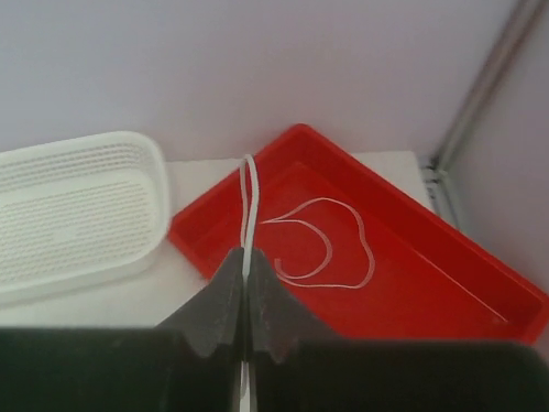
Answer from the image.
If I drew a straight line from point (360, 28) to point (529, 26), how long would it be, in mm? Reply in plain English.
The distance of point (360, 28) from point (529, 26) is about 212mm.
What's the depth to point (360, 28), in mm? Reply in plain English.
The z-distance from the camera to point (360, 28) is 572mm.
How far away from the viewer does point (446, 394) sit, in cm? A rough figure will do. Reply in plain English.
The camera sees point (446, 394) at a depth of 3cm.
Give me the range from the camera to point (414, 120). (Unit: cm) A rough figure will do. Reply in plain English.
The camera is separated from point (414, 120) by 73cm.
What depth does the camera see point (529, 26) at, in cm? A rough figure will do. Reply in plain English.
Measured from the camera, point (529, 26) is 57cm away.
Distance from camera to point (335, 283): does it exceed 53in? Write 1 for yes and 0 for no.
0
